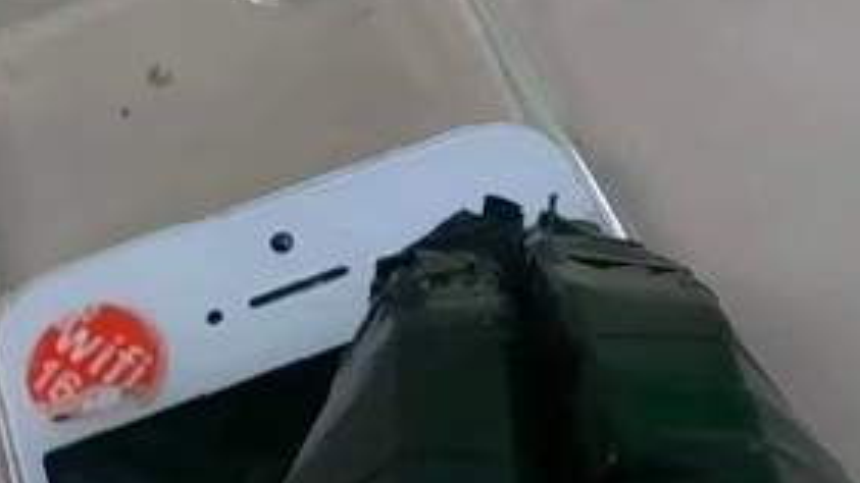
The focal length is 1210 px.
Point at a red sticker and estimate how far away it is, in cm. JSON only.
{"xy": [99, 359], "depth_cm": 10.1}
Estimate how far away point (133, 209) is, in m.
0.113
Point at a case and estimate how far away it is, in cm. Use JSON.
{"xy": [133, 65], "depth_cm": 11.7}
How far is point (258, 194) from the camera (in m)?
0.114
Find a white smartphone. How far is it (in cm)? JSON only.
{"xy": [160, 371], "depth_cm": 10.1}
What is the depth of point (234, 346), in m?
0.102
